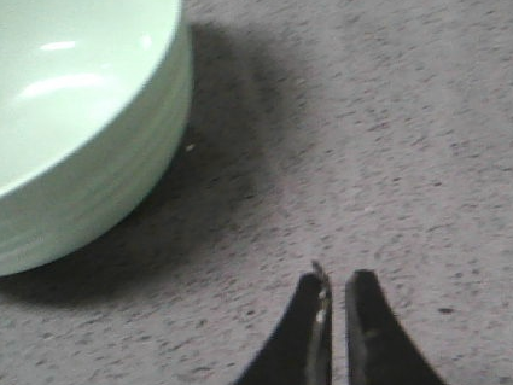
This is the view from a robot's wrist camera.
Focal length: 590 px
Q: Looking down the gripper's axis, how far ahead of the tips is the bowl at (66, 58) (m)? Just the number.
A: 0.247
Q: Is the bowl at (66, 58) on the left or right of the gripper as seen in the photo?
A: left
